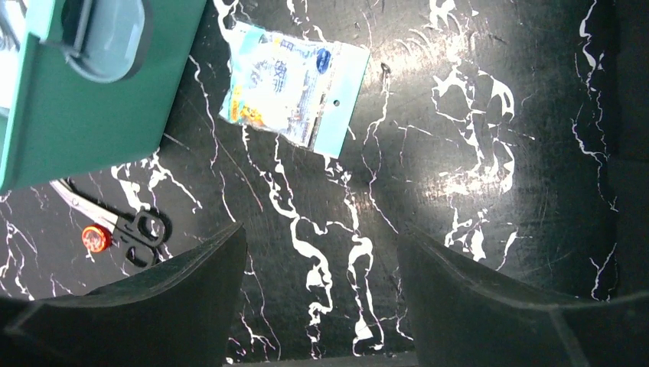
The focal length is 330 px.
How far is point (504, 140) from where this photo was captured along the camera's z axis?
0.758ft

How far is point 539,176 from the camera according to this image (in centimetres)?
23.2

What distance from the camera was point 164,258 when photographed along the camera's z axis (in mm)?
305

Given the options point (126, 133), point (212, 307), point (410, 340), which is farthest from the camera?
point (410, 340)

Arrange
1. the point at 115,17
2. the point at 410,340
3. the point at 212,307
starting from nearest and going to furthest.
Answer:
the point at 212,307 → the point at 115,17 → the point at 410,340

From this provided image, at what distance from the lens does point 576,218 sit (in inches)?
9.21

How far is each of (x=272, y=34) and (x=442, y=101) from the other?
13.0 centimetres

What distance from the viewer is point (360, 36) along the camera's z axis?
23.3 centimetres

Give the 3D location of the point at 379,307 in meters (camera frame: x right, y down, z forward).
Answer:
(0.046, 0.101, 0.277)

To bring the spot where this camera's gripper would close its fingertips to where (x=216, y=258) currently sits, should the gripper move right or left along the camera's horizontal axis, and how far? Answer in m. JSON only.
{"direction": "left", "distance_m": 0.033}

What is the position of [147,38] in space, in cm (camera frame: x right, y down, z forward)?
(-8.3, -7.0, 15.4)

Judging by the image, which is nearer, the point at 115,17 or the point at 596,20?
the point at 115,17

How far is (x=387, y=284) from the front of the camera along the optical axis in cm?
27.1

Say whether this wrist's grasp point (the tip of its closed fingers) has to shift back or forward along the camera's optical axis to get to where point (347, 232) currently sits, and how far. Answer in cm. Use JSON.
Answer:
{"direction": "forward", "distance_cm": 11.8}

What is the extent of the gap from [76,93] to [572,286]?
348mm

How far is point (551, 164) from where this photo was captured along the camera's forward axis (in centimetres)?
22.9

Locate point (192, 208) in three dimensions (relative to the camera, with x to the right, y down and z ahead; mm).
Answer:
(-115, 19, 287)

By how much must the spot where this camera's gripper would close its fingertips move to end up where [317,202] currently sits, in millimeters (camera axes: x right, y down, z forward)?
(-4, -7, 117)

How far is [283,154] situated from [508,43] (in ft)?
0.573

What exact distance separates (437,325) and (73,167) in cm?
22.1

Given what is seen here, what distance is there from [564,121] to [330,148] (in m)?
0.161

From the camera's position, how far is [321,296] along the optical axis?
0.932 feet

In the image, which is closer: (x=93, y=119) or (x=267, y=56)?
(x=93, y=119)

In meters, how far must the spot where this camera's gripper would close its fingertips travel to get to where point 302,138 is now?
0.115

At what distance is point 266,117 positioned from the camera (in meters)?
0.243

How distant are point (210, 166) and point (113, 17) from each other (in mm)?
140

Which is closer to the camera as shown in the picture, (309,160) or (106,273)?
(309,160)
